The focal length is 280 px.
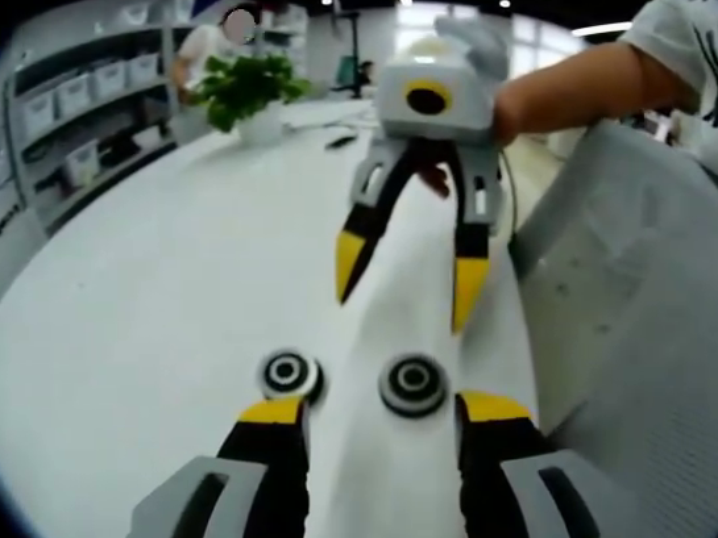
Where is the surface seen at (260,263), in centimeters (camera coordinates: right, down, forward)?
(-10.7, -0.6, 28.9)

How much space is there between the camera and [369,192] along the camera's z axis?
187 mm

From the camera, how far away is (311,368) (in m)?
0.171

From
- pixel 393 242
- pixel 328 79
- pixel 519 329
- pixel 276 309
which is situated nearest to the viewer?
pixel 519 329

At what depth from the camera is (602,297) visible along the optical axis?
16.7cm

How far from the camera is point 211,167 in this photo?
2.034 ft

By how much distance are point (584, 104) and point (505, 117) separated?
11.0cm

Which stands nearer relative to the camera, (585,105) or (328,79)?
(585,105)

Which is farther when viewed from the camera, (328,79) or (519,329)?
(328,79)

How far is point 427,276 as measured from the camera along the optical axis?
10.21 inches

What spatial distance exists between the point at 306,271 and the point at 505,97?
0.805 feet

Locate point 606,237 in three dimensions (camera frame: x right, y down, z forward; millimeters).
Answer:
(221, -28, 177)

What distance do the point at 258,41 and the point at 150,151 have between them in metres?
1.971

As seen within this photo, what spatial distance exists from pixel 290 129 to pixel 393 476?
0.989 meters

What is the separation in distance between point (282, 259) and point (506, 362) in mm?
236

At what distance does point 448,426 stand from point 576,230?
0.724 ft

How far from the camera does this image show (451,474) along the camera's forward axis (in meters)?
0.125

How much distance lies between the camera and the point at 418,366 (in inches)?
6.53

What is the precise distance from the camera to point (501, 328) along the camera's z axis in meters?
0.205

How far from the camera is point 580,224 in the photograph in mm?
210

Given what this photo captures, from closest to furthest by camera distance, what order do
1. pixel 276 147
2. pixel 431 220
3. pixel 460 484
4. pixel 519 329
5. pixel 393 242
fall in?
pixel 460 484
pixel 519 329
pixel 393 242
pixel 431 220
pixel 276 147

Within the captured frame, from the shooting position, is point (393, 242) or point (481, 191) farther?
point (393, 242)

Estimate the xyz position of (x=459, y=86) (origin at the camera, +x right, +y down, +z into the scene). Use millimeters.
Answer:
(52, -99, 120)
